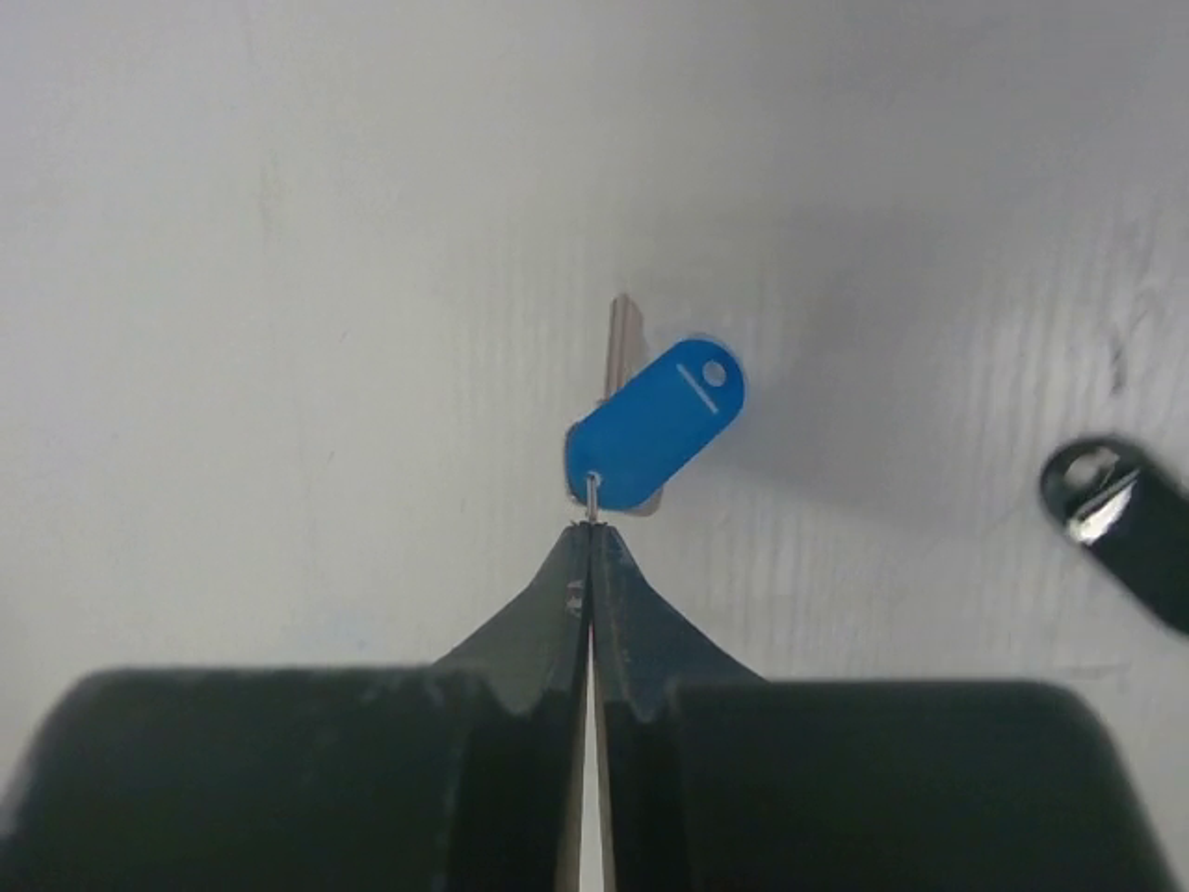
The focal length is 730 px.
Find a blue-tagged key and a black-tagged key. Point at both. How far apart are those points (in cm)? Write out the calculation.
Blue-tagged key: pixel (654, 424), depth ≈ 15.0 cm
Black-tagged key: pixel (1121, 502), depth ≈ 14.7 cm
Difference across the image ≈ 9.7 cm
Depth difference = 15.0 - 14.7 = 0.3 cm
Total distance = √(difference across the image² + depth difference²) = √(9.7² + 0.3²) = 9.7 cm
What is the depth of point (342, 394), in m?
0.223
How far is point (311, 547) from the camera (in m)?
0.246
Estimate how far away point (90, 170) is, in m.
0.240
